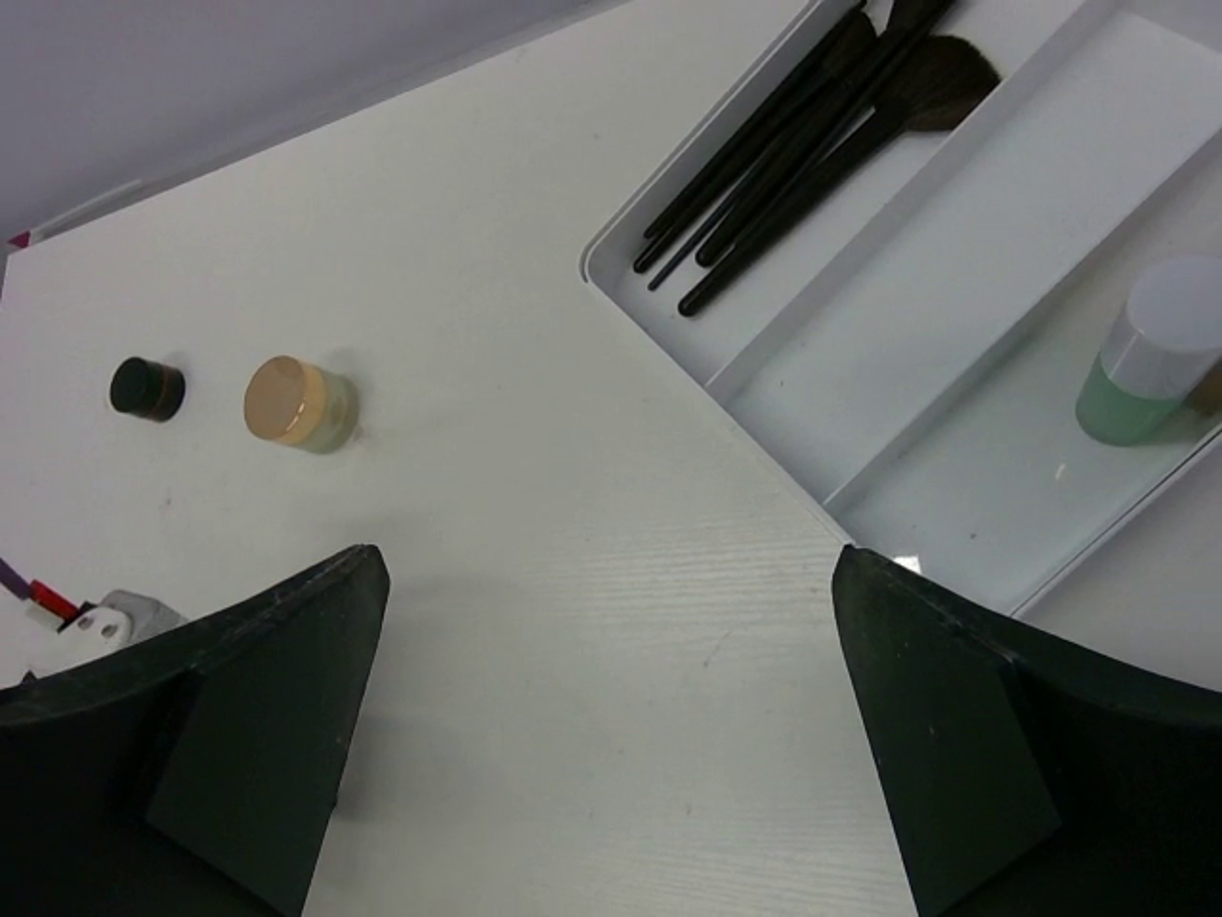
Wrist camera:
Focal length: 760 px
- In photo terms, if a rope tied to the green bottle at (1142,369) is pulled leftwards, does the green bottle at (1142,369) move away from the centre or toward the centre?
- toward the centre
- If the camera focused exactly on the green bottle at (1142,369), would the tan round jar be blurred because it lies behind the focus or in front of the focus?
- behind the focus
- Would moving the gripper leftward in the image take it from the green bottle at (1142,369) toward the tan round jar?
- yes
